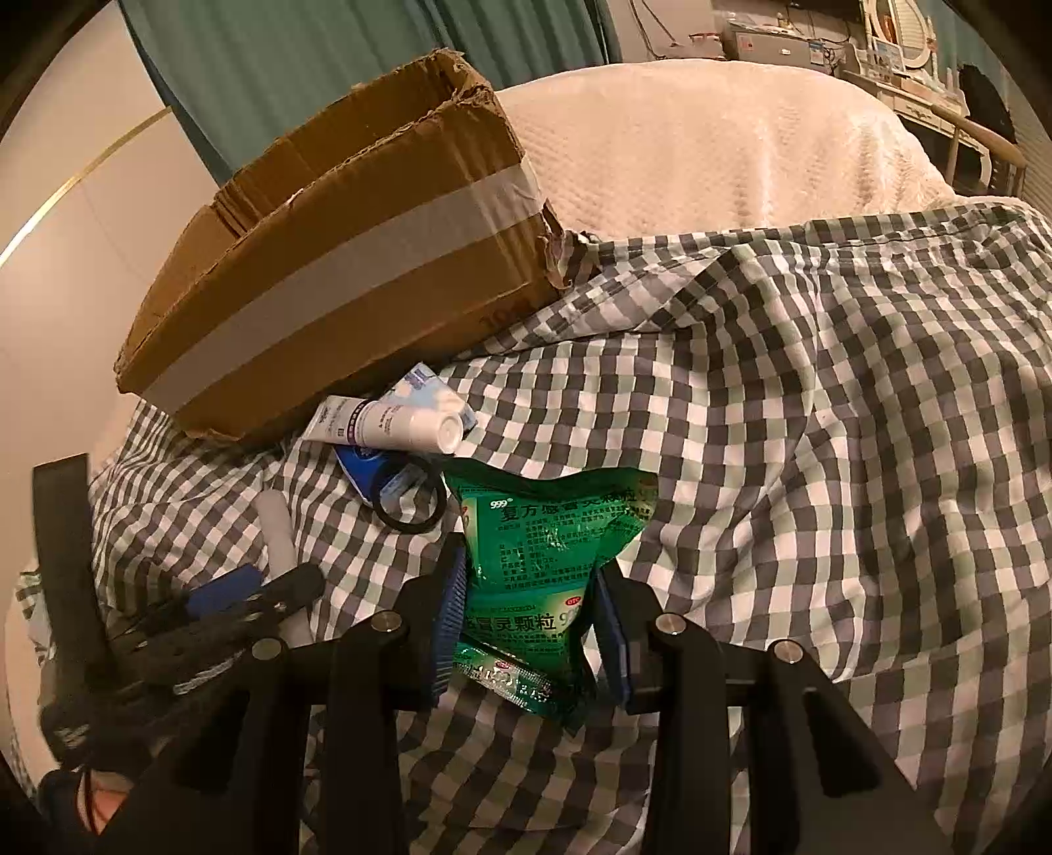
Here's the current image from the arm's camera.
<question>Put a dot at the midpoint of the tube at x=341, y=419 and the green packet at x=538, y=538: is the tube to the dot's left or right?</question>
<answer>Left.</answer>
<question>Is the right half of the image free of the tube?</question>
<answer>Yes.</answer>
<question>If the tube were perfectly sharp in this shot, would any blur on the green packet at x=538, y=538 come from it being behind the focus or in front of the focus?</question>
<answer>In front of the focus.</answer>
